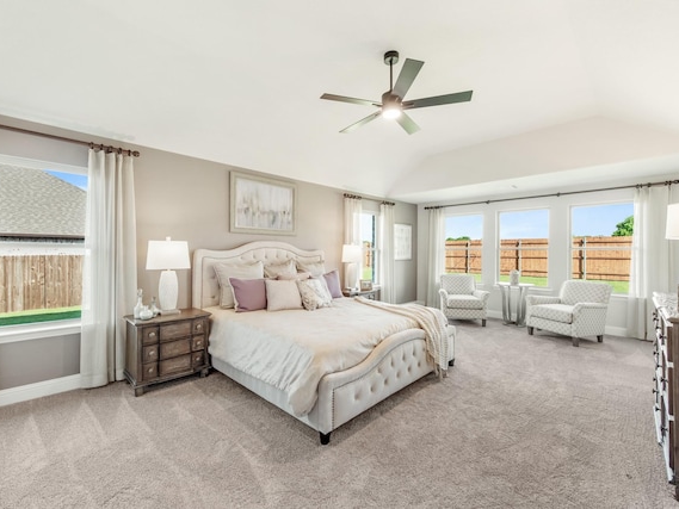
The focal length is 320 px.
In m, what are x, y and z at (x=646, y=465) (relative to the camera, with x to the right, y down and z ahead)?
(1.92, 1.33, 2.06)

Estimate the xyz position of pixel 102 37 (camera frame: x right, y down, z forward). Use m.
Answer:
(-1.79, -1.63, 2.31)

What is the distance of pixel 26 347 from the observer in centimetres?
279

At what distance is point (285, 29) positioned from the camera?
7.96 ft

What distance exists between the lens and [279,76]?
303cm

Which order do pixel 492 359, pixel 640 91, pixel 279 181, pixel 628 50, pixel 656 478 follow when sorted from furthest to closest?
pixel 279 181 > pixel 492 359 > pixel 640 91 > pixel 628 50 > pixel 656 478

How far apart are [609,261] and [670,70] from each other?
3.84m

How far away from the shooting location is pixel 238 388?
3091mm

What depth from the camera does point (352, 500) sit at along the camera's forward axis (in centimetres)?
173

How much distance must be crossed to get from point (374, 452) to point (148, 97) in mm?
3582

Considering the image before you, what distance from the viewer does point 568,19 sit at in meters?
2.46

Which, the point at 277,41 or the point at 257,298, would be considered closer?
the point at 277,41

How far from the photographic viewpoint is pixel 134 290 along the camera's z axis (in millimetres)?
3267

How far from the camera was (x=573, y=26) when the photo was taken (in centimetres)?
253

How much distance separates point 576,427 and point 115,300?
14.0 feet

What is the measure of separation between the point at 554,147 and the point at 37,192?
6.16 meters

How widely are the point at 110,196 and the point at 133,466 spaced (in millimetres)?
2441

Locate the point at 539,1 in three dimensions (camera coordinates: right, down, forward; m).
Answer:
(1.39, -1.77, 2.26)

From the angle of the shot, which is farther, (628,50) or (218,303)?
(218,303)

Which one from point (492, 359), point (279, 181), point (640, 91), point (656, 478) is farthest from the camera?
point (279, 181)

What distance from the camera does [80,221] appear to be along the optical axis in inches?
123

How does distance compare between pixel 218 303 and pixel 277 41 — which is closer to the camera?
pixel 277 41

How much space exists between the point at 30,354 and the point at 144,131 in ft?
7.89
